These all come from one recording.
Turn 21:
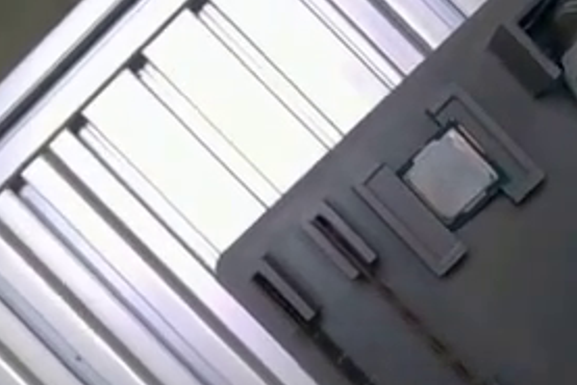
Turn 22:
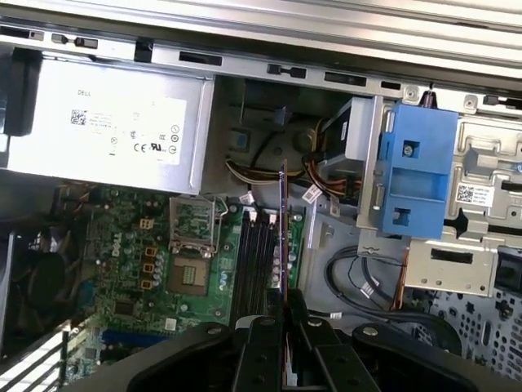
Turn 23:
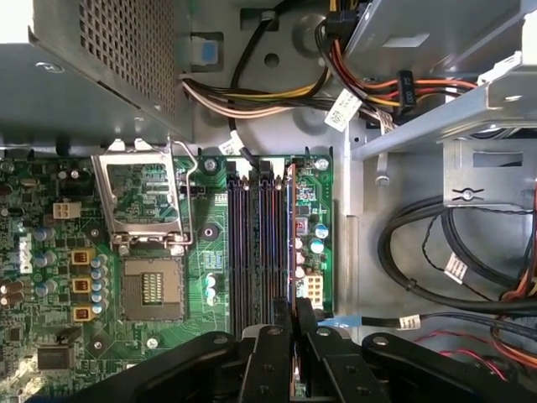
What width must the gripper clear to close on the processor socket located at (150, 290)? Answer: 4.0 centimetres.
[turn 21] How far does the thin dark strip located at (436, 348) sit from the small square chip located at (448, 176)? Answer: 7.7 centimetres.
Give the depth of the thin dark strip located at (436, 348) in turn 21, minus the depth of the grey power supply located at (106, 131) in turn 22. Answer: 15.9 centimetres.
